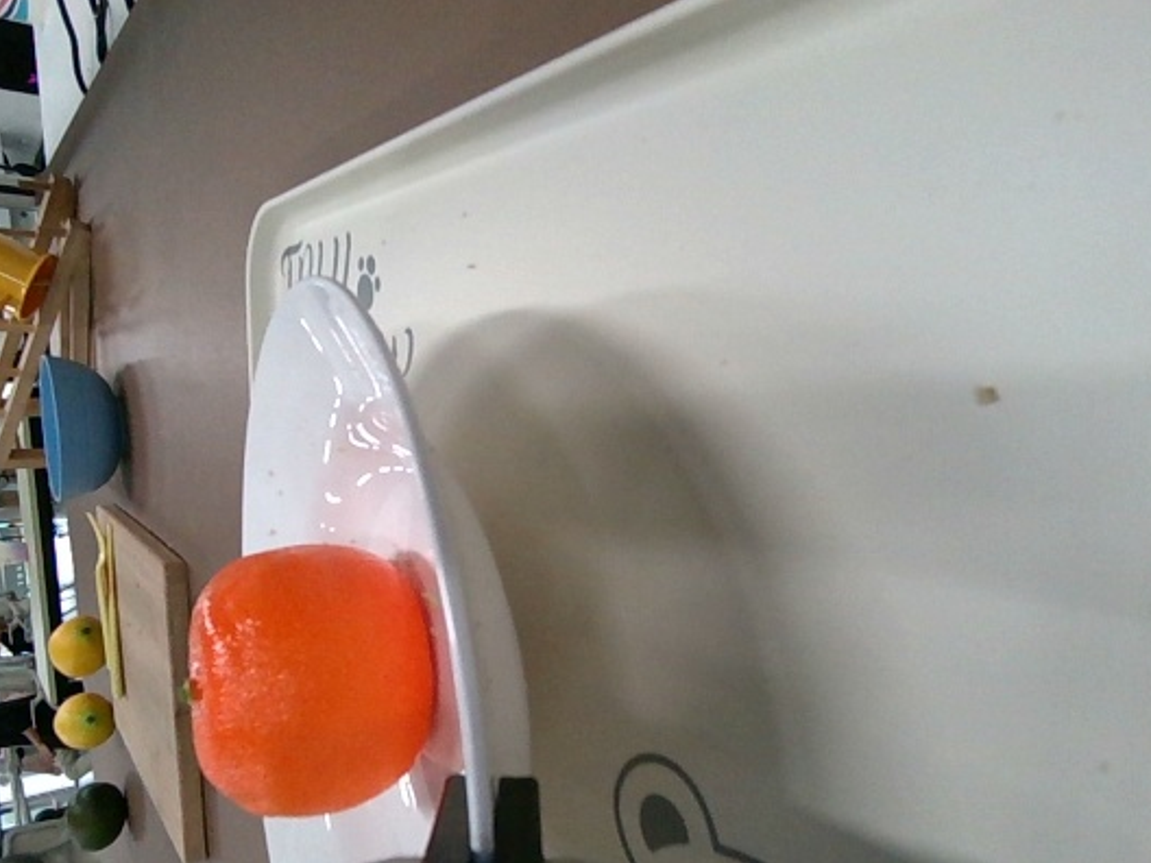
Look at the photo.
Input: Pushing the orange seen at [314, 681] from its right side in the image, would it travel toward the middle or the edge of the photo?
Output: the edge
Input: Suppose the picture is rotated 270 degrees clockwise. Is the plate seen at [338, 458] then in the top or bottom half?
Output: bottom
